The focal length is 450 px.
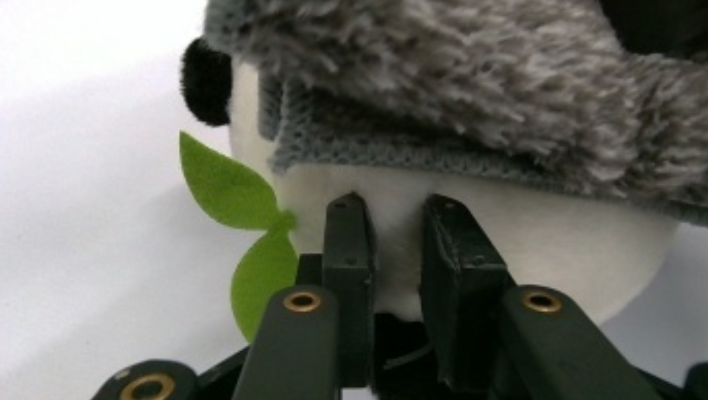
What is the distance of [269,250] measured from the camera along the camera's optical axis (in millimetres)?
126

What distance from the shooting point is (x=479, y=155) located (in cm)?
9.3

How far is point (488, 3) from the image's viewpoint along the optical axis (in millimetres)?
74

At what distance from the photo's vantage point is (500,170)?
0.303 ft

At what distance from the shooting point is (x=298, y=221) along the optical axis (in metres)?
0.121

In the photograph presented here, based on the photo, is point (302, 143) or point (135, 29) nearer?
point (302, 143)

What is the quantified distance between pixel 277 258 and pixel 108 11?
18.1 centimetres

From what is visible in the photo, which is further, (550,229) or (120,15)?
(120,15)

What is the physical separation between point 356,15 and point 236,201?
0.209 feet

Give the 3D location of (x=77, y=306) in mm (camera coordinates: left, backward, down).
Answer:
(89, -142, 34)

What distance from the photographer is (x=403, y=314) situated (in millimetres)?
109

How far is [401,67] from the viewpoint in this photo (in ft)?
0.244

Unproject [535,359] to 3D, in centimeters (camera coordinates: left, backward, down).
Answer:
(-2.4, -6.0, 2.2)

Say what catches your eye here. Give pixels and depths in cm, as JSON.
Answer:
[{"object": "green felt leaf", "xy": [238, 196], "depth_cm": 11.8}]

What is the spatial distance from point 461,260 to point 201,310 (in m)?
0.107

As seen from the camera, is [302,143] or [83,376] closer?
[302,143]

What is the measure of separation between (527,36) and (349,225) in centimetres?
4.7

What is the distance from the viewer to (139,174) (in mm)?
176
